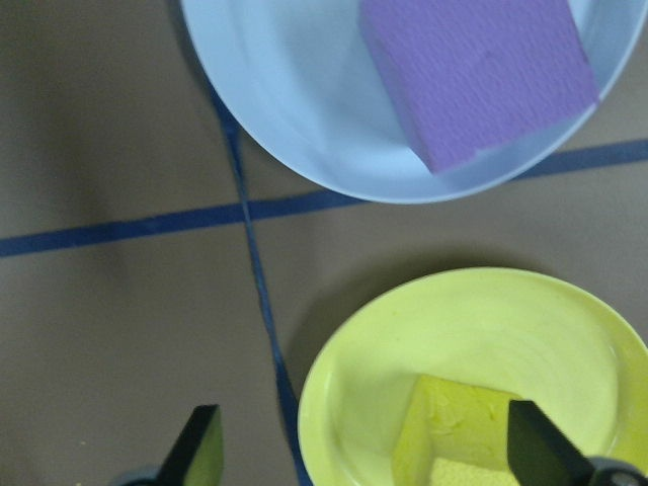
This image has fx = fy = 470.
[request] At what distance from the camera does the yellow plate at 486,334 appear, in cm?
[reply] Somewhere near 27 cm.
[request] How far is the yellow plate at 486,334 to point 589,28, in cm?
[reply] Best guess: 16 cm.
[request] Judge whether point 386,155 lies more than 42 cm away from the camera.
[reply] no
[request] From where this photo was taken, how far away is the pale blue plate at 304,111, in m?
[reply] The pale blue plate at 304,111 sits about 0.23 m away.
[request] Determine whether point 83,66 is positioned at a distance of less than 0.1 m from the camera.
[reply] no
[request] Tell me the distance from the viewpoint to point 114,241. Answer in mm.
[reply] I'd estimate 262 mm.
